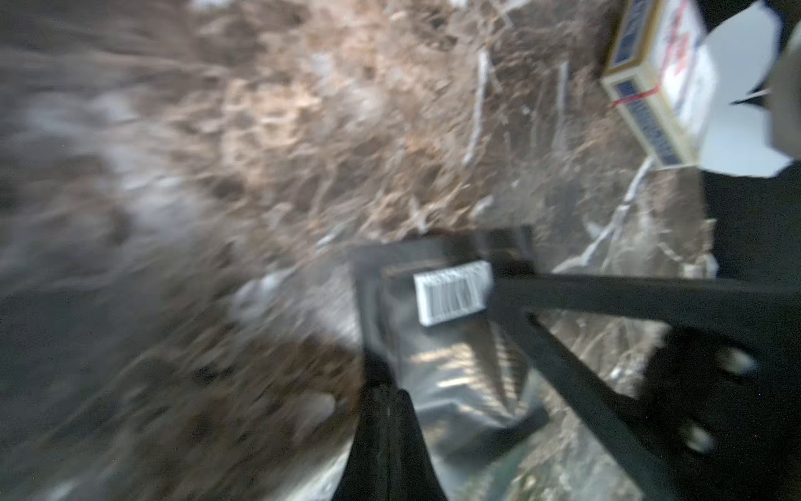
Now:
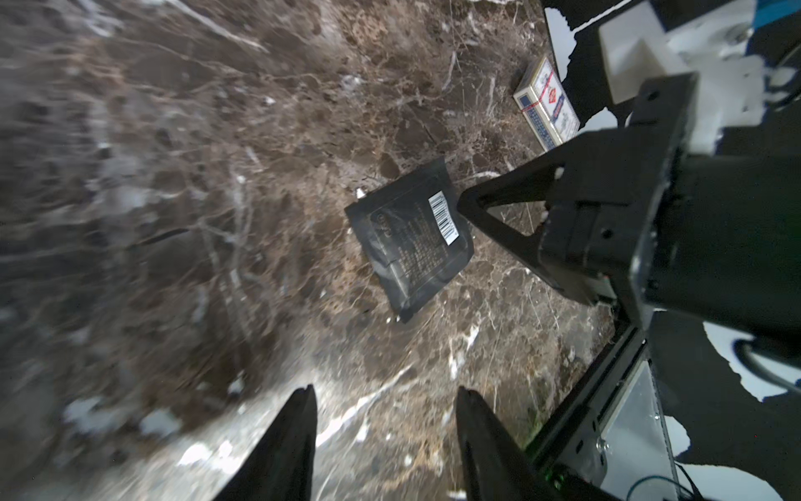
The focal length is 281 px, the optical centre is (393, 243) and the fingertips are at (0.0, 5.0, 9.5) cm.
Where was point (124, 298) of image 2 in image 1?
out of view
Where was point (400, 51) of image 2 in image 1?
[361, 135]
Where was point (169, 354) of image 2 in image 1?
out of view
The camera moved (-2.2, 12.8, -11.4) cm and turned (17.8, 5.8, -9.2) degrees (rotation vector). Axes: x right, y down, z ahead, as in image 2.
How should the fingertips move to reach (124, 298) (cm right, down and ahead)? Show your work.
Same point in image 1: out of view, so can't triangulate
Estimated depth ≈ 11.3 cm
Right of the camera = (x - centre x) * depth / focal length = (124 - 393) * 11.3 / 281 = -10.8 cm
Down from the camera = (y - centre y) * depth / focal length = (298 - 243) * 11.3 / 281 = 2.2 cm
Offset = (right, down, depth) - fingertips = (-10.8, 2.2, 11.3) - (0.0, 5.0, 9.5) = (-10.8, -2.8, 1.8) cm
If I closed now, would that point be between the fingertips? no
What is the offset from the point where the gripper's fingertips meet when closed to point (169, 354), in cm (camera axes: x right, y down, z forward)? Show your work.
Same point in image 1: out of view, so can't triangulate
Estimated depth ≈ 11.9 cm
Right of the camera ≈ -9.5 cm
Down from the camera ≈ 4.4 cm
Offset = (right, down, depth) - fingertips = (-9.5, 4.4, 11.9) - (0.0, 5.0, 9.5) = (-9.5, -0.6, 2.4) cm
If I closed now, would that point be between the fingertips? no
